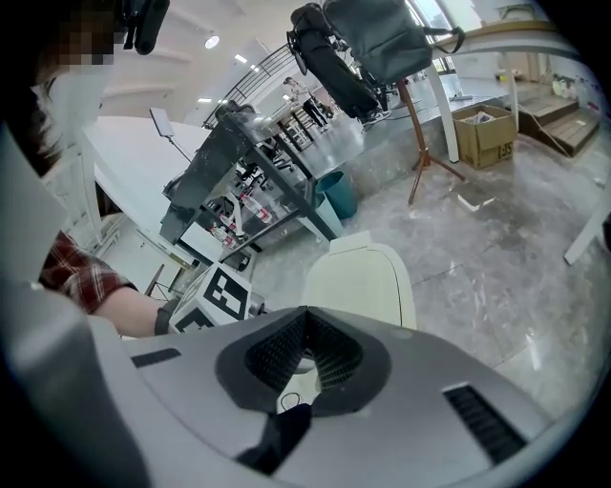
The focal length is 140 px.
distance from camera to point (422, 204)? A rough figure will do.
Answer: 70 centimetres.
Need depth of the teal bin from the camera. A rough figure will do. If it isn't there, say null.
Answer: 88 centimetres.
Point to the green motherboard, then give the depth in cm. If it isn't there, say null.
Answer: null
